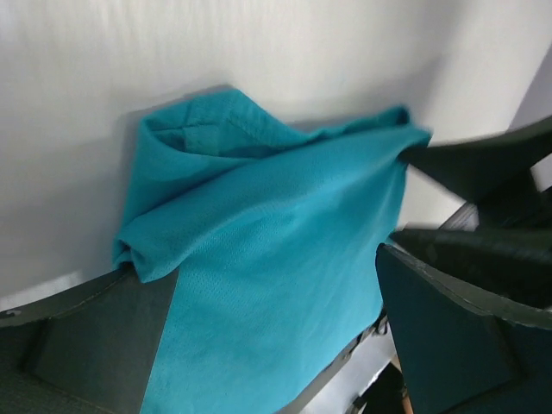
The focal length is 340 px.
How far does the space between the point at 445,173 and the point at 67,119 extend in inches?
9.19

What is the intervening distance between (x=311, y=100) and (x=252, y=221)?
6.4cm

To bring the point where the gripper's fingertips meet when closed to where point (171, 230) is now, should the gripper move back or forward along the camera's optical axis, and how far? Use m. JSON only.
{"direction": "back", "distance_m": 0.032}

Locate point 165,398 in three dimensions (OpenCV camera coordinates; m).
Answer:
(-0.056, 0.091, 0.169)

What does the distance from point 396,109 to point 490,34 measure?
128 millimetres

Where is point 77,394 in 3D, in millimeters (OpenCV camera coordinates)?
(-46, 42, 79)

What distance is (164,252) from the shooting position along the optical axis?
114 millimetres

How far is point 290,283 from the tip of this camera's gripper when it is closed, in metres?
0.06

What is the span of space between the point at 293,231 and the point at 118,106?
0.11 meters

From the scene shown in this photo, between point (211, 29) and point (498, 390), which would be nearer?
point (498, 390)

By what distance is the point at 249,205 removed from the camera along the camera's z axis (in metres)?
0.13

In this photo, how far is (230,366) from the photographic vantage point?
0.642ft

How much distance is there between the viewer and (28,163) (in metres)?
0.09

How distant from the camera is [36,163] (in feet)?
0.31

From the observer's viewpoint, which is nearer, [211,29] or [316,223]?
[211,29]

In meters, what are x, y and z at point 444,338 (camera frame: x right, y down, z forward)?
(0.044, 0.032, 0.089)

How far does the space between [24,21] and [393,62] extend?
0.561 ft

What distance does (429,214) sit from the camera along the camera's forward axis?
421 millimetres

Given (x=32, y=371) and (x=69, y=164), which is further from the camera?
(x=69, y=164)

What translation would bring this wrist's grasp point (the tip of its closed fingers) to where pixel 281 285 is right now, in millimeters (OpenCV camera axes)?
(4, 23, 46)

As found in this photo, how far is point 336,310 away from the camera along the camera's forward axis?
10.21 inches

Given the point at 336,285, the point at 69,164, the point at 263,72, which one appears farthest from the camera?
the point at 336,285

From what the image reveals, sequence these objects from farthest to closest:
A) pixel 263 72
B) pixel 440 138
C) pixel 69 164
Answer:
pixel 440 138 > pixel 263 72 > pixel 69 164

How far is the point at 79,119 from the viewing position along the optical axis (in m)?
0.10

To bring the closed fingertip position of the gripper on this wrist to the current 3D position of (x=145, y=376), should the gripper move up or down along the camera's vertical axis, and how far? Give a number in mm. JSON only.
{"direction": "down", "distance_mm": 39}

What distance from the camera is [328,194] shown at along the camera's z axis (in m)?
0.18

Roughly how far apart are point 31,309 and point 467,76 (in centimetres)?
31.8
